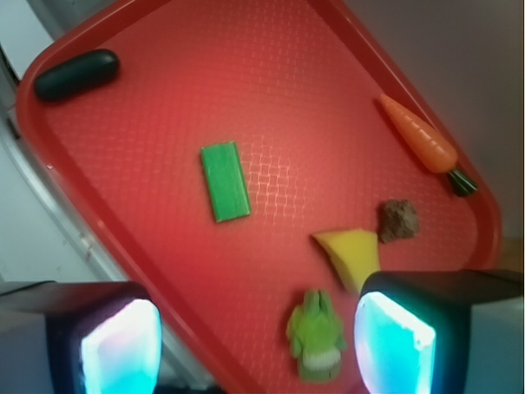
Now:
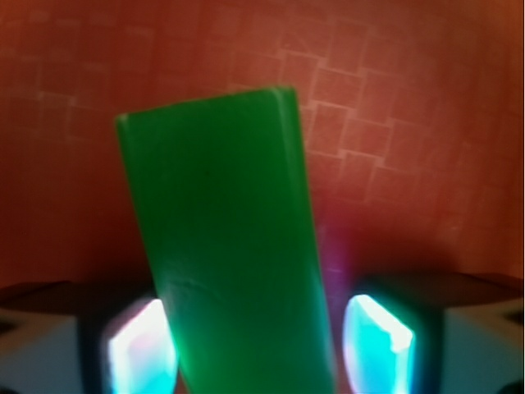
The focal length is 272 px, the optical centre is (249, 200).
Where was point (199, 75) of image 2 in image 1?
[198, 133]
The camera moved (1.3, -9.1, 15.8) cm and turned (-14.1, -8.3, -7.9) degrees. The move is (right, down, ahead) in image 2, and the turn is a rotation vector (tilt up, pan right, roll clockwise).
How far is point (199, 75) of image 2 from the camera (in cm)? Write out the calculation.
Same point in image 1: (198, 133)
Lens distortion: small
With the camera's turn undone = (198, 133) rotated by (14.1, 8.3, 7.9) degrees = (250, 53)
Parallax in x = 250 - 199 = 51 px
Pixels from centre = 250 - 249 = 1 px
Depth = (focal length * move right - pixels from centre * move ahead) / parallax = (272 * 1.3 - 1 * 15.8) / 51 = (353.6 - 15.8) / 51 = 337.8 / 51 = 6.6 cm
